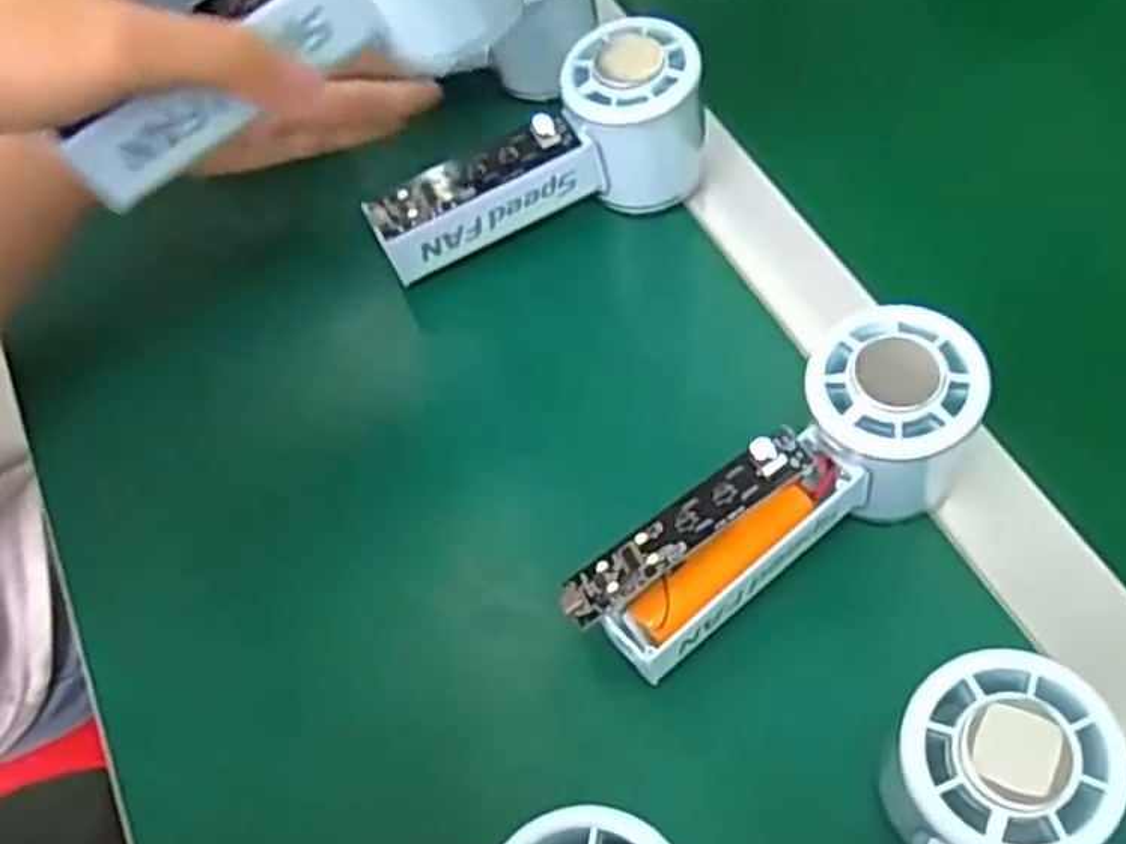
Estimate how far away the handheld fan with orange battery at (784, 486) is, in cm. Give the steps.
Endpoints: (626, 660), (970, 334)
Actual size ≈ 16.0 cm
Size in pixels = sqrt((970 - 626)^2 + (660 - 334)^2) = 474 px
Focal length ≈ 960 px
Depth = focal length * actual size / size in pixels = 960 * 16.0 / 474 = 32.4 cm
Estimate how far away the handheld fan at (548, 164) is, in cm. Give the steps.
Endpoints: (362, 207), (701, 96)
Actual size ≈ 15.2 cm
Size in pixels = sqrt((701 - 362)^2 + (207 - 96)^2) = 357 px
Depth = focal length * actual size / size in pixels = 960 * 15.2 / 357 = 40.9 cm
